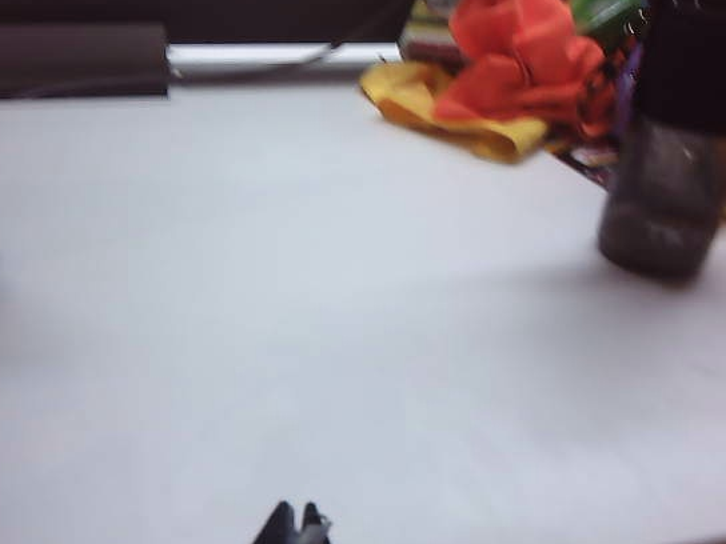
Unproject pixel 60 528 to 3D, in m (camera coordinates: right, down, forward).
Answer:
(-0.115, 0.097, 0.229)

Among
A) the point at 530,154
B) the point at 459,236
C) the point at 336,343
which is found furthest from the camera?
the point at 530,154

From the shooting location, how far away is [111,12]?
68.1cm

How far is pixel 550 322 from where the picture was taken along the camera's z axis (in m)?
0.353

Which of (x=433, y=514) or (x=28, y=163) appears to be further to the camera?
(x=28, y=163)

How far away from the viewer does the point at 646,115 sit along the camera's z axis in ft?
1.190

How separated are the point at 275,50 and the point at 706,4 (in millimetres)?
536

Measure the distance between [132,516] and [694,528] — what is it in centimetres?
22.2

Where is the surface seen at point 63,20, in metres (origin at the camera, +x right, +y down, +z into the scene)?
(-0.335, -0.282, 0.674)

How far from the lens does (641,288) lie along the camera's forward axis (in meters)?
0.387

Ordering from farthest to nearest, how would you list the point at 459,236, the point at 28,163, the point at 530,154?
the point at 530,154 > the point at 28,163 > the point at 459,236

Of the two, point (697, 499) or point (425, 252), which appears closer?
point (697, 499)

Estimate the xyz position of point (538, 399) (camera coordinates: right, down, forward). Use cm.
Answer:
(8.6, 6.2, 30.1)

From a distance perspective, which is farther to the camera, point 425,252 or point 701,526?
point 425,252

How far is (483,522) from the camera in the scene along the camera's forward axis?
0.796 feet

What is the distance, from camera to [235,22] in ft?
2.354

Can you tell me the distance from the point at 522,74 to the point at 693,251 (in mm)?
274

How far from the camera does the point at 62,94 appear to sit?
24.96 inches

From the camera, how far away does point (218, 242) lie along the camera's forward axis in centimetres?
40.7

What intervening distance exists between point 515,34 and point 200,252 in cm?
38.2

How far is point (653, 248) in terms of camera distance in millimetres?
392

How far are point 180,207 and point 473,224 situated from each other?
0.215 meters

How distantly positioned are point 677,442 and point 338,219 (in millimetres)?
255
